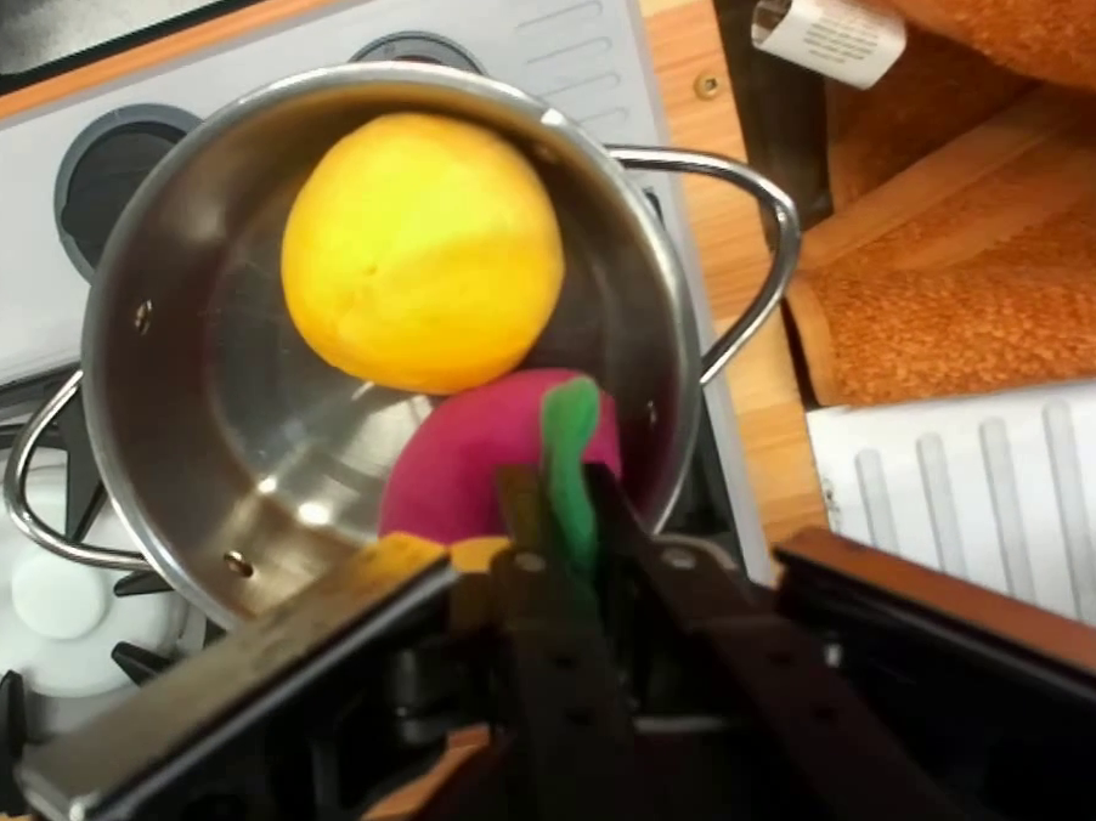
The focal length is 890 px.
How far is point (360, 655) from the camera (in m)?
0.10
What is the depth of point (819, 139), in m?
0.29
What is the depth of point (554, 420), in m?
0.17
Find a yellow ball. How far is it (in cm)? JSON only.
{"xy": [423, 266], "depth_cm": 17.3}
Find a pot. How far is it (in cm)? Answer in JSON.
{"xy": [250, 442], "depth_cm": 23.4}
